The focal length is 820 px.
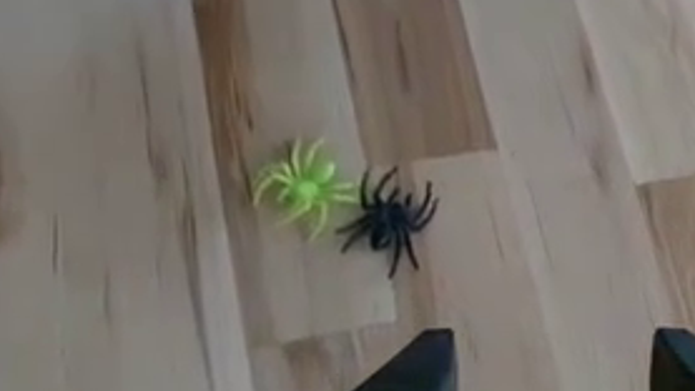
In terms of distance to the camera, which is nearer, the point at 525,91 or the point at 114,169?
the point at 114,169

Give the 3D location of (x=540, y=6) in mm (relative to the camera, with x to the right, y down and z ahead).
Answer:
(70, -68, 286)

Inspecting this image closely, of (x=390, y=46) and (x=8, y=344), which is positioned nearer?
(x=8, y=344)

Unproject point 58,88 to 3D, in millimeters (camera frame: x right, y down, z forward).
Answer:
(-83, -31, 259)

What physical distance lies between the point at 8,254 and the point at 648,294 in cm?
18.9

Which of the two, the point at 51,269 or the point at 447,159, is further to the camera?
the point at 447,159

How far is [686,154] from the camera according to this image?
0.887ft

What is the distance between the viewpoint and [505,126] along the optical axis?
0.268m

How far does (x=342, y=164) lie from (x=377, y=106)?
0.023m

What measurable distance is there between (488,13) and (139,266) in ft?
0.467

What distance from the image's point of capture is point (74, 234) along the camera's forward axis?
24.3cm

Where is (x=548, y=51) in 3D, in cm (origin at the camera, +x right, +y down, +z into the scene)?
(7.1, -5.1, 28.0)

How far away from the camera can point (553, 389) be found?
237 mm

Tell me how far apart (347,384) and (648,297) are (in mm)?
100

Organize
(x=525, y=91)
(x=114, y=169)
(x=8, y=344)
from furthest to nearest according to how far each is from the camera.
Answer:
(x=525, y=91) → (x=114, y=169) → (x=8, y=344)

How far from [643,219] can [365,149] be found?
0.095 m

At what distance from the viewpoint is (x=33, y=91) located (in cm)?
25.8

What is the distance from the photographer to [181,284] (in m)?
0.240

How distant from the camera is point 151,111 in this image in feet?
0.849

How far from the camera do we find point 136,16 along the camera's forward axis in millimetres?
270

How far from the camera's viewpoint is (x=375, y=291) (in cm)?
24.4

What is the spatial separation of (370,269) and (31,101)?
0.110m

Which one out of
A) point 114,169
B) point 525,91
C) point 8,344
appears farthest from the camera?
point 525,91
